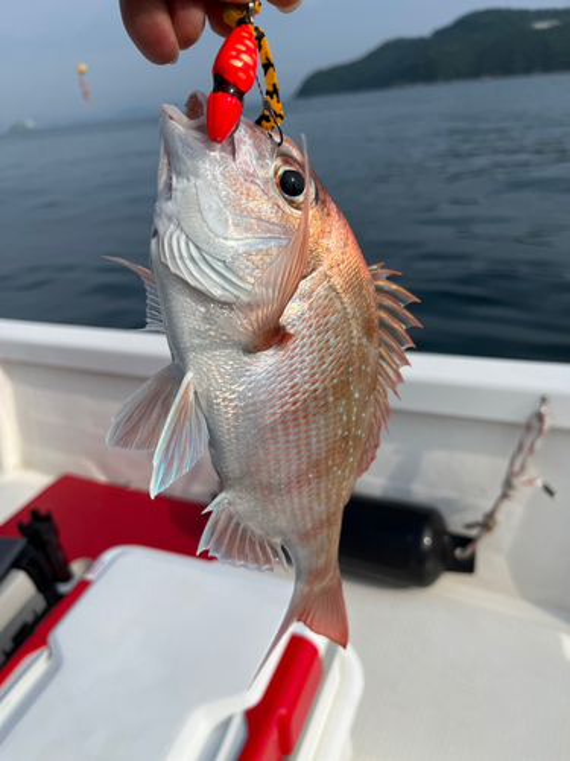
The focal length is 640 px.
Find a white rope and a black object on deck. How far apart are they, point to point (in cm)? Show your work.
White rope: pixel (514, 477), depth: about 76.7 cm
Black object on deck: pixel (399, 542), depth: about 82.3 cm
Gap across the image: about 15.9 cm
Depth gap = 82.3 - 76.7 = 5.6 cm
Total distance = sqrt(gap across the image^2 + depth gap^2) = sqrt(15.9^2 + 5.6^2) = 16.9 cm
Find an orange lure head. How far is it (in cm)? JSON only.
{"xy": [231, 81], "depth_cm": 27.7}
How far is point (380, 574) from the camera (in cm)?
85.4
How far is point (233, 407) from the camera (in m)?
0.33
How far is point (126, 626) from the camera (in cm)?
53.9
